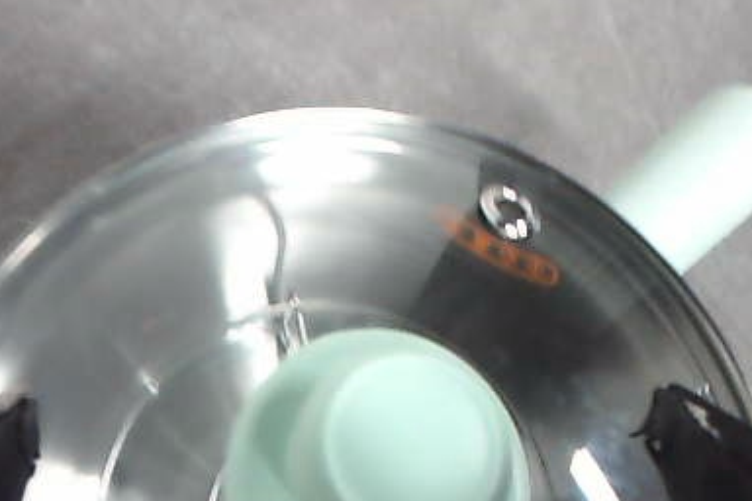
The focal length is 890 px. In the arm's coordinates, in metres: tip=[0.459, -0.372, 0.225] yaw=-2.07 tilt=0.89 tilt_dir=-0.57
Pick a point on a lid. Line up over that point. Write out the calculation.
Lid: pixel (155, 300)
Going straight down, the gripper lands at: (352, 419)
Error right in the image ≈ -0.037 m
Error up in the image ≈ 0.041 m
Image right, in the arm's axes = (cos(yaw), sin(yaw)) = (cos(-2.07), sin(-2.07)) = (-0.479, -0.878)
Image up, in the arm's axes = (-sin(yaw), cos(yaw)) = (0.878, -0.479)
Move = error right × image right + error up × image up = -0.037 × (-0.479, -0.878) + 0.041 × (0.878, -0.479) = (0.054, 0.013) m
Goal = tip + move = (0.459, -0.372) + (0.054, 0.013) = (0.513, -0.359) m
Distance to move = √(0.054² + 0.013²) = 0.056 m
Lined up before moving (within 0.02 m)? 0.056 ≥ 0.02, so no
